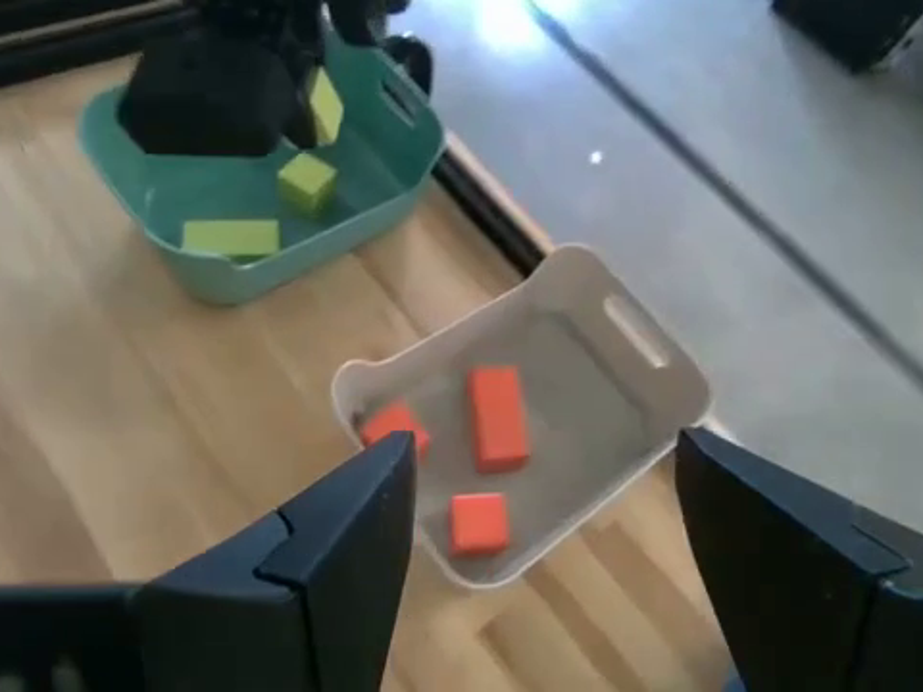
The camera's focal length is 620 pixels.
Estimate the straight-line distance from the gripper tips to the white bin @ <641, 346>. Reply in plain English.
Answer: The Euclidean distance from the gripper fingertips to the white bin @ <641, 346> is 311 mm.
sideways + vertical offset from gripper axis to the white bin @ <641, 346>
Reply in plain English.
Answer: The in-plane displacement from the gripper axis to the white bin @ <641, 346> amounts to 85 mm to the right and 87 mm down.
